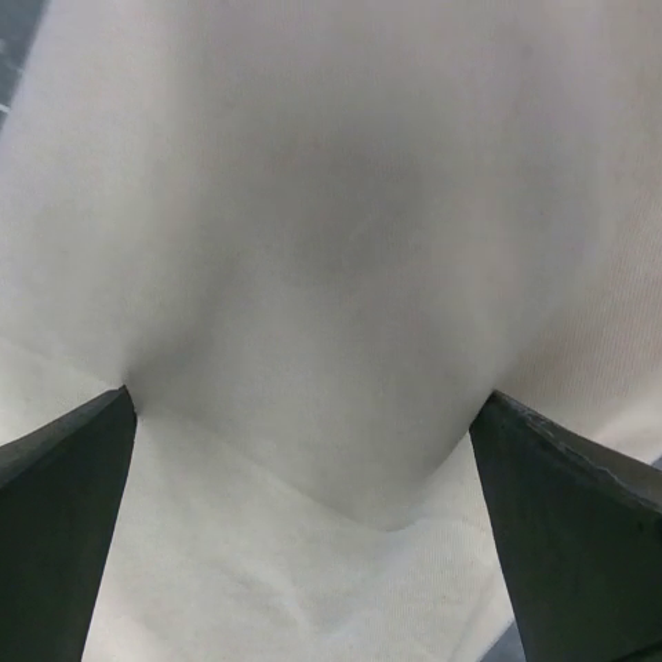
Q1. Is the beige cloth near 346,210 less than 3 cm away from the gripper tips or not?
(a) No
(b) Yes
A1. a

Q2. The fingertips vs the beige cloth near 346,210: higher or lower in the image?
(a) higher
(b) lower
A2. b

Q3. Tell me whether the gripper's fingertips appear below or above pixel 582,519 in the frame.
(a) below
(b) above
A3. b

